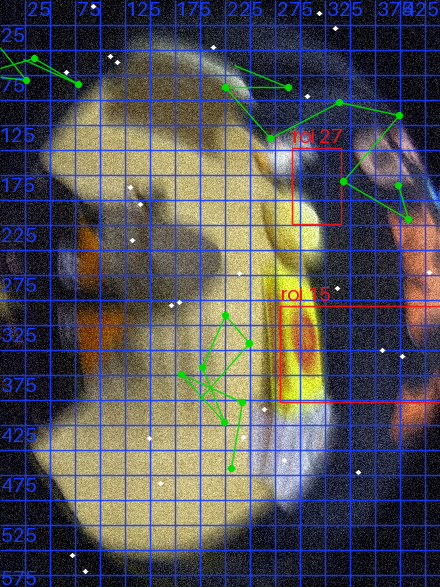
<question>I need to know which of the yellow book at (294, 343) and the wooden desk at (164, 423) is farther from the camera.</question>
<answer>The yellow book.</answer>
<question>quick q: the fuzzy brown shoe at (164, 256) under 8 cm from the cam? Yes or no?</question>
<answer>No.</answer>
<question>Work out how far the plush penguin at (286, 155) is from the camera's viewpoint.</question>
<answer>Approx. 45.2 cm.</answer>
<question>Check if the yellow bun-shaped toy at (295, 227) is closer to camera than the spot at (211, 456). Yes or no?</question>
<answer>No.</answer>
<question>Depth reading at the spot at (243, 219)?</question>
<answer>Approx. 38.2 cm.</answer>
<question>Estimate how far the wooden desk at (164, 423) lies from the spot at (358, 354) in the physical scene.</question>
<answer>Approx. 54.3 cm.</answer>
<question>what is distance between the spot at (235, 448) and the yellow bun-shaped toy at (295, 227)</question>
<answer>Approx. 42.7 cm.</answer>
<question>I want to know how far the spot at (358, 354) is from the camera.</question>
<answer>Approx. 39.5 cm.</answer>
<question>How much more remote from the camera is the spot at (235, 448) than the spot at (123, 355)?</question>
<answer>Approx. 6.7 cm.</answer>
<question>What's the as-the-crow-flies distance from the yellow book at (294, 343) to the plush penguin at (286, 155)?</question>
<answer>Approx. 51.0 cm.</answer>
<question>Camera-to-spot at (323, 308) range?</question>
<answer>Approx. 53.0 cm.</answer>
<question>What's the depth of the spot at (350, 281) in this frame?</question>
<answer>Approx. 46.8 cm.</answer>
